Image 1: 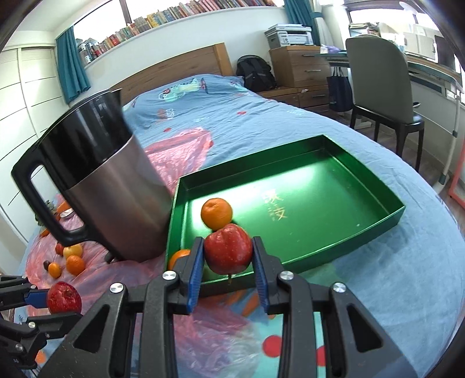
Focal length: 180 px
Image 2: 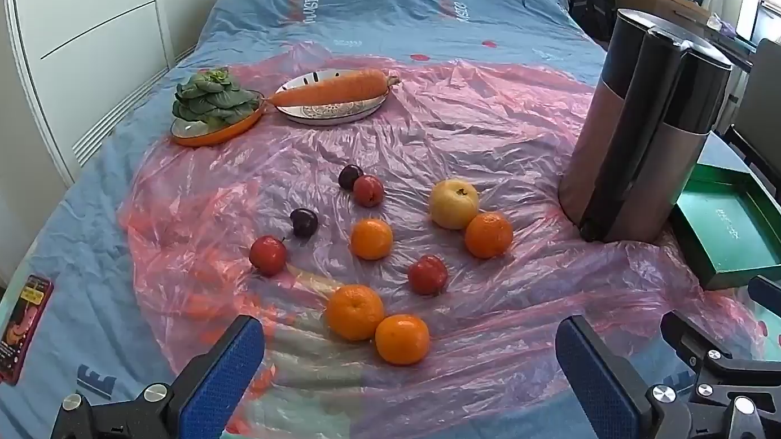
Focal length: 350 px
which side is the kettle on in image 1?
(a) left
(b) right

(a) left

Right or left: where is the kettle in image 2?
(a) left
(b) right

(b) right

